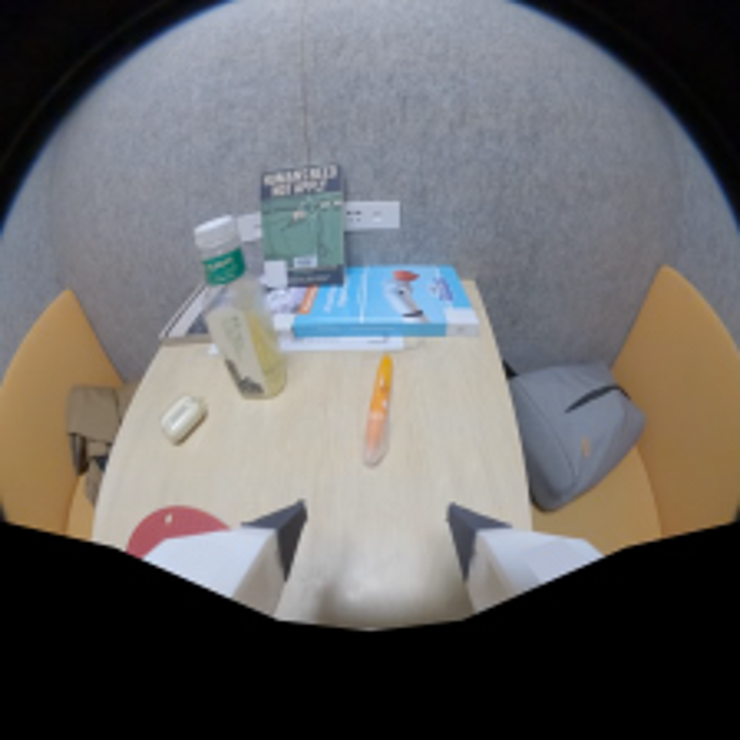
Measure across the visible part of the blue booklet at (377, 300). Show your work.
Actual size: about 26.6 cm
Edges: (295, 300), (467, 300)
Size in pixels = 467 - 295 = 172 px
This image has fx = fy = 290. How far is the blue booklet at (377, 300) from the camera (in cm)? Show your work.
Distance = focal length * actual size / size in pixels = 290 * 26.6 / 172 = 44.8 cm
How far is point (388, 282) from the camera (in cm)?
45.8
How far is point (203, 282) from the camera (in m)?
0.527
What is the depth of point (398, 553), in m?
0.199
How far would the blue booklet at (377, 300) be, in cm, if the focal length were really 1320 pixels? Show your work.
Distance = focal length * actual size / size in pixels = 1320 * 26.6 / 172 = 204.1 cm
